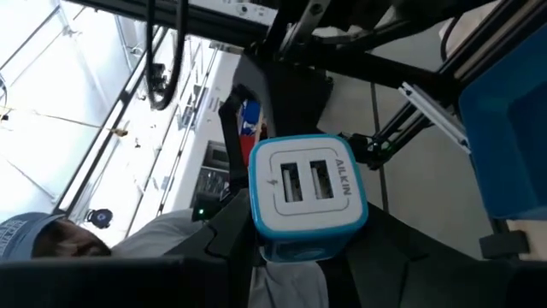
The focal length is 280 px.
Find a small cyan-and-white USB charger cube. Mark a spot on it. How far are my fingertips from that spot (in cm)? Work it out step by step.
Where the fingertips would meet: pixel (300, 203), depth ≈ 10.9 cm
Small cyan-and-white USB charger cube: pixel (308, 198), depth ≈ 8.0 cm
Forward = object depth - fingertip depth = 8.0 - 10.9 = -2.9 cm
Right of the fingertips ≈ 0.0 cm
Down from the fingertips ≈ -0.6 cm
Distance = √(forward² + right² + down²) = √((-2.9)² + 0.0² + (-0.6)²) = 3.0 cm
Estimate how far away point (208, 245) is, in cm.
6.4
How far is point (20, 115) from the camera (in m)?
2.266
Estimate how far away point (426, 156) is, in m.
1.795
